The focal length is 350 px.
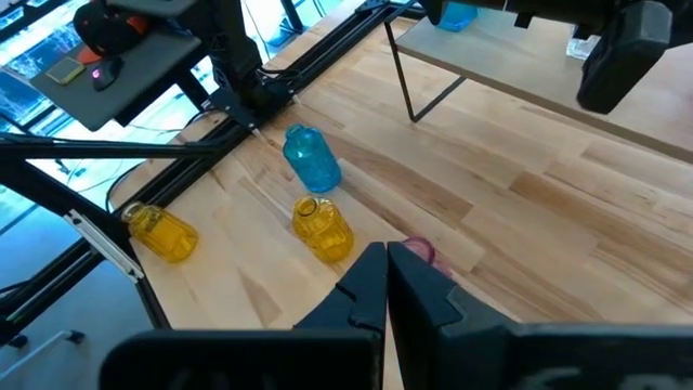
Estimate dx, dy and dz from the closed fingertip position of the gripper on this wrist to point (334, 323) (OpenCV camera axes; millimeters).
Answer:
(-14, 3, -50)

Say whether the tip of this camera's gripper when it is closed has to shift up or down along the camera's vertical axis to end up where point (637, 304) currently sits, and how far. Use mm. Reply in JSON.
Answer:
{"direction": "down", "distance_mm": 90}

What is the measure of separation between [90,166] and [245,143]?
2676 mm

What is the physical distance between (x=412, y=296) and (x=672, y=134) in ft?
1.065

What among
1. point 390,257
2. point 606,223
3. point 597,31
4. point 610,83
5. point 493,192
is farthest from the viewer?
point 493,192

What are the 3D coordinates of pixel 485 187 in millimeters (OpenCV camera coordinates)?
(178, -9, 470)

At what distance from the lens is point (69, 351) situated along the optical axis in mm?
1648

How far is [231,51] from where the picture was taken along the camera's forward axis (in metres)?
0.568

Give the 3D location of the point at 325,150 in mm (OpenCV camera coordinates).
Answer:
(-40, -66, 522)

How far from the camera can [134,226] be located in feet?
1.672

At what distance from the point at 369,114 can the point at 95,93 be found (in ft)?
2.543

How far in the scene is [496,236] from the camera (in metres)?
0.427

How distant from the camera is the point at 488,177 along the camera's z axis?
47.7cm

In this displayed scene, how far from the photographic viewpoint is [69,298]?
1852mm

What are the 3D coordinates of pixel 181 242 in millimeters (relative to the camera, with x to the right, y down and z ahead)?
(-273, 76, 558)

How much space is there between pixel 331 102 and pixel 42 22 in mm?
3034

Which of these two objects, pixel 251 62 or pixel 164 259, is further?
pixel 251 62

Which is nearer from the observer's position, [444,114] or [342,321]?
[342,321]

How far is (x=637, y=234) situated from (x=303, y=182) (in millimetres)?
426

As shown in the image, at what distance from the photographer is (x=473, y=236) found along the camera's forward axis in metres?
0.436

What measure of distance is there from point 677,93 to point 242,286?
529 millimetres

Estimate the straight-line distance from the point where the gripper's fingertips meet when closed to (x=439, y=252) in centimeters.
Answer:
34.8

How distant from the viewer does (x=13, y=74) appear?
248.4cm

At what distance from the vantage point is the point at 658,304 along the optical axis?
0.335m

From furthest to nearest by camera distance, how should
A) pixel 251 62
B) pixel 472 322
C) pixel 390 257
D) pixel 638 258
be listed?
pixel 251 62, pixel 638 258, pixel 390 257, pixel 472 322

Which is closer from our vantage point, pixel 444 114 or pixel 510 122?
pixel 510 122

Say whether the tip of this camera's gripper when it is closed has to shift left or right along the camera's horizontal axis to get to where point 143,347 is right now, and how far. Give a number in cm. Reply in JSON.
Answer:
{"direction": "left", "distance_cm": 3.2}
